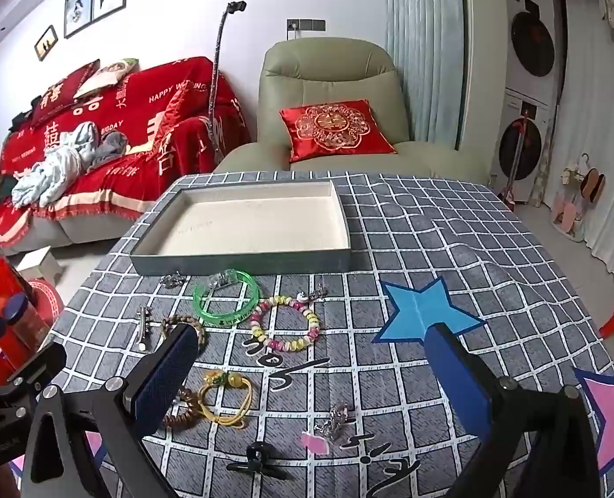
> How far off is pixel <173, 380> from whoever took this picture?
7.8 cm.
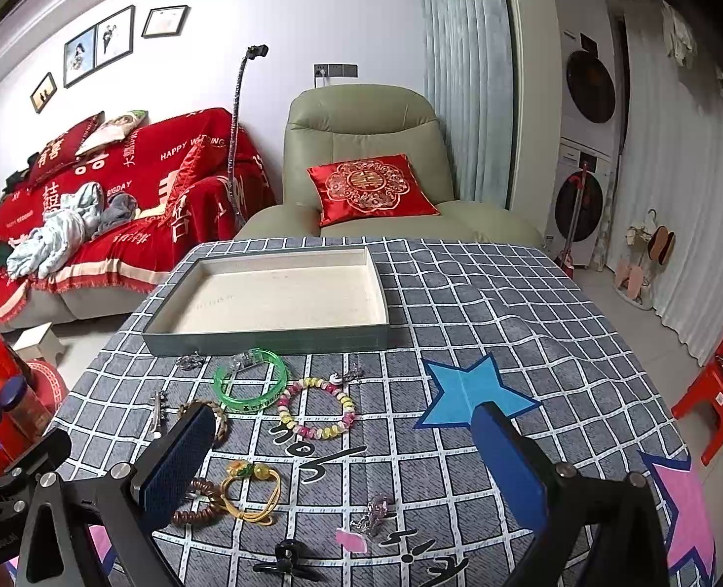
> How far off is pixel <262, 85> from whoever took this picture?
145.1 cm.
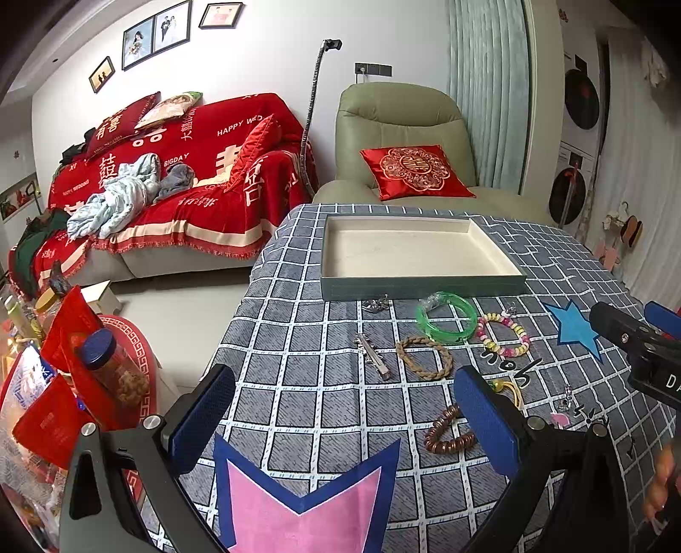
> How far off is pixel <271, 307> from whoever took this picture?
31.8 cm.
